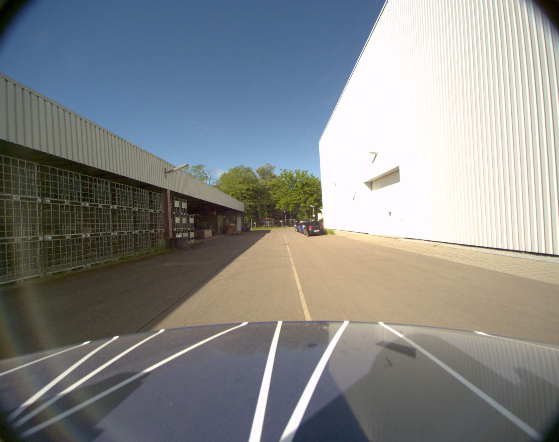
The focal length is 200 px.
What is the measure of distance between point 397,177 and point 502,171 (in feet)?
22.6

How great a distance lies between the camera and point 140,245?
1080cm

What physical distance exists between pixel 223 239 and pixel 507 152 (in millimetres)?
19995

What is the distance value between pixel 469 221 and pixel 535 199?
204 centimetres

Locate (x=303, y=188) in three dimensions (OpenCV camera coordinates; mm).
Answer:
(5799, -8755, 49082)

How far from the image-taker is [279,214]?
60.7 metres

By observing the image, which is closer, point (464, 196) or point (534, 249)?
point (534, 249)

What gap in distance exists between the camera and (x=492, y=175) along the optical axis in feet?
21.4

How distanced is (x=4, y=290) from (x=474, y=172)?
15.1 m

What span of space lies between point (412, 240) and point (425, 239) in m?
0.92

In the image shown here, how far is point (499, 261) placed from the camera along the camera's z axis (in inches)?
235

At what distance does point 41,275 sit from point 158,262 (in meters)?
3.38

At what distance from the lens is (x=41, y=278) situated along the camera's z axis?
19.3ft

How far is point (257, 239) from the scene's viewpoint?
63.4 feet

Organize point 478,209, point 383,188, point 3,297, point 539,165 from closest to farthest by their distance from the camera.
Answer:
point 3,297, point 539,165, point 478,209, point 383,188

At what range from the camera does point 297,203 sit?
53.0m

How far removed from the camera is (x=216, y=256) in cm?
1010

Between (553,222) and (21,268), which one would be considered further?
(21,268)

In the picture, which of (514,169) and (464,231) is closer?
(514,169)

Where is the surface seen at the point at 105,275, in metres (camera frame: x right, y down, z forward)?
(-6.17, 1.85, 6.91)

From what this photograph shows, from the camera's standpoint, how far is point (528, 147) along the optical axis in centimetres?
554

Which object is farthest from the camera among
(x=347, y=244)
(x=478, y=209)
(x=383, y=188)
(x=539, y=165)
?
(x=383, y=188)

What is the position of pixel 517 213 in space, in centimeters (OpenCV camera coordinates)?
(711, -29, 590)
